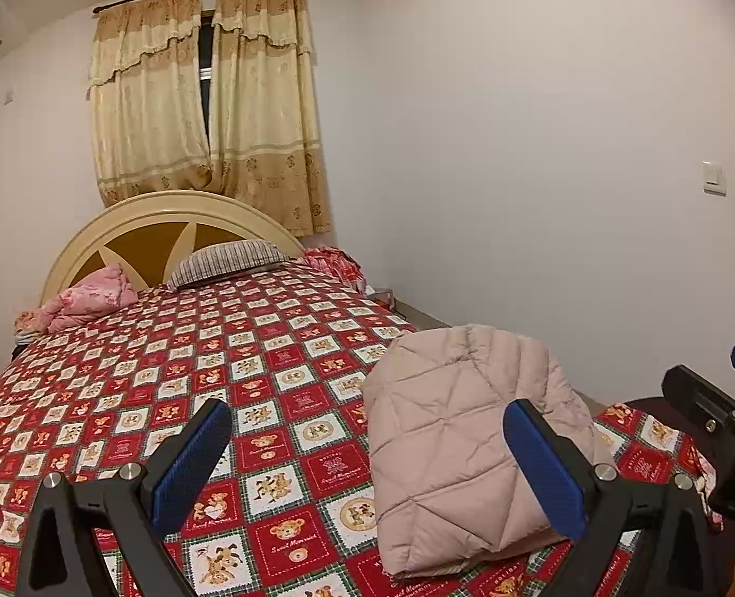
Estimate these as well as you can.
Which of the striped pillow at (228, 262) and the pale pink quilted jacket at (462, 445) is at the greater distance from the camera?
the striped pillow
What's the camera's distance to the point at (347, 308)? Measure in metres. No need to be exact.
1.0 metres
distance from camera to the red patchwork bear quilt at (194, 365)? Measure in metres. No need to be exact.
0.7 metres
